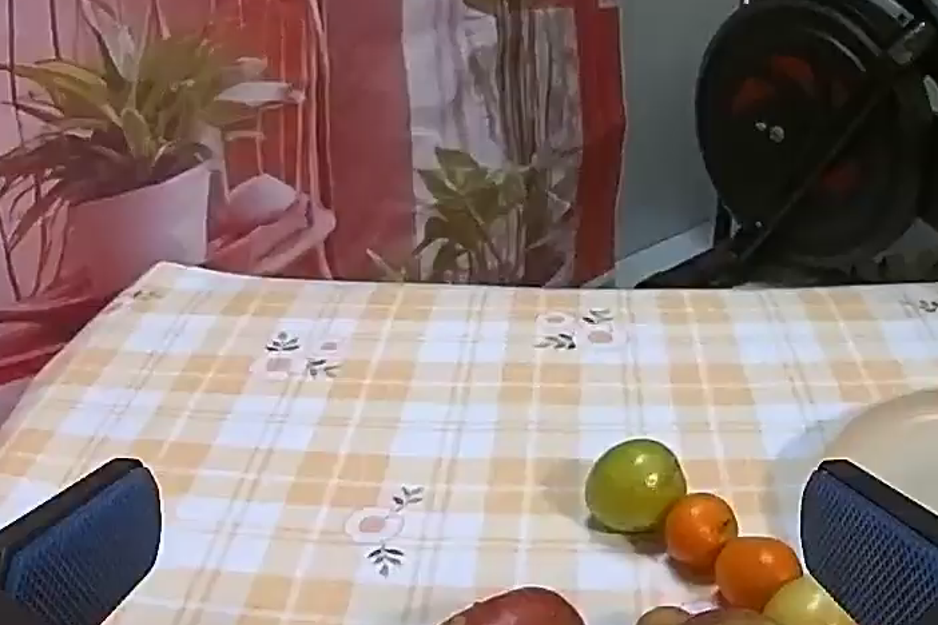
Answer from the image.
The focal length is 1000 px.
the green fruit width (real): 0.042 m.
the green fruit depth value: 0.456 m.
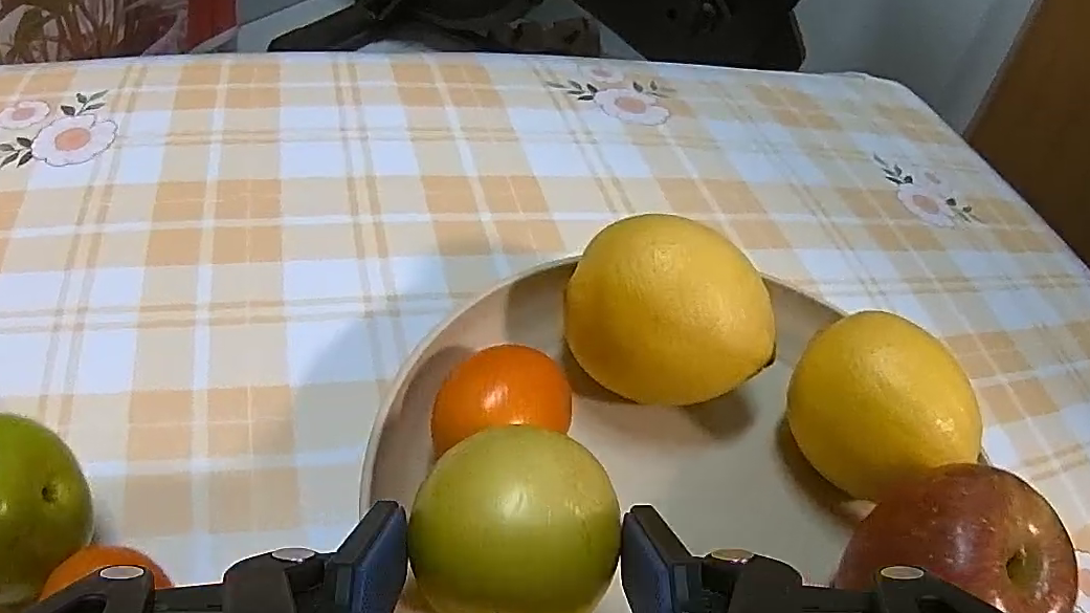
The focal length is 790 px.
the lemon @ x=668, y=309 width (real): 0.059 m.
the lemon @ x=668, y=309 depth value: 0.205 m.
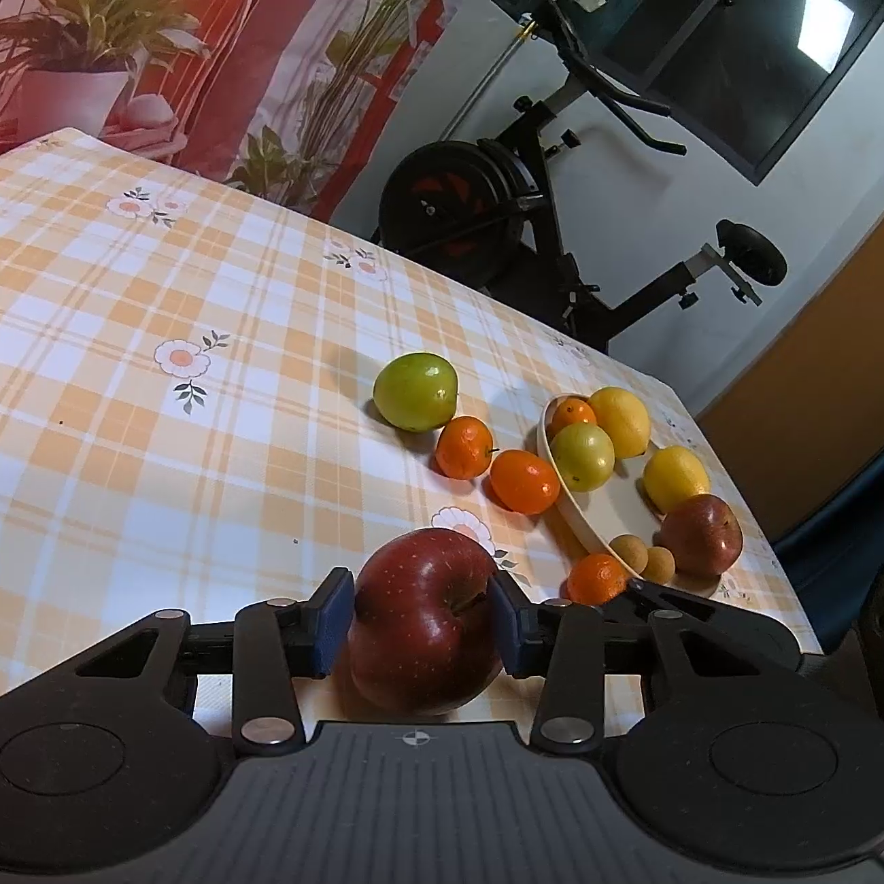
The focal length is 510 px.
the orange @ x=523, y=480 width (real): 0.043 m.
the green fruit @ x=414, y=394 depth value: 0.270 m.
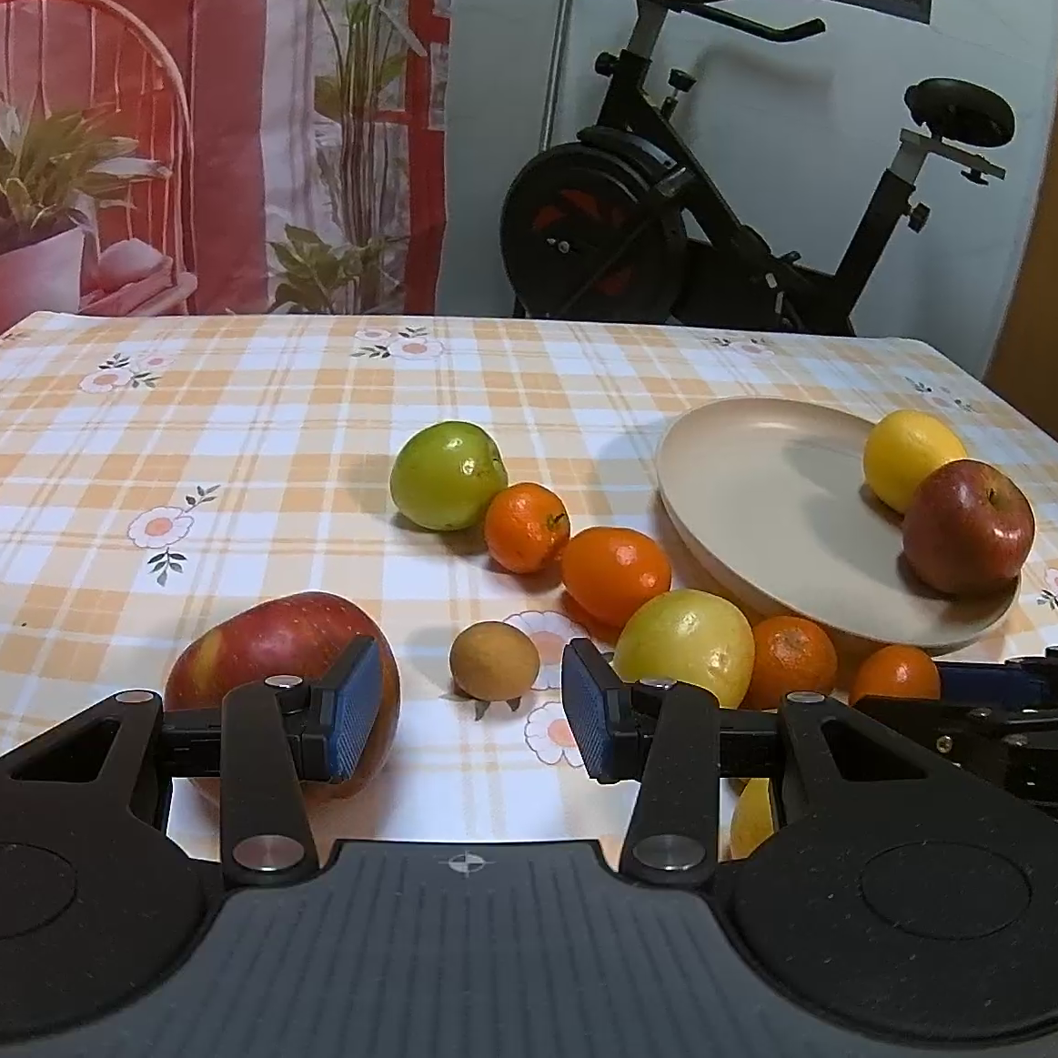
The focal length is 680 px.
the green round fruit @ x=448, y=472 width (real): 0.041 m.
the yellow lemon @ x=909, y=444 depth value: 0.289 m.
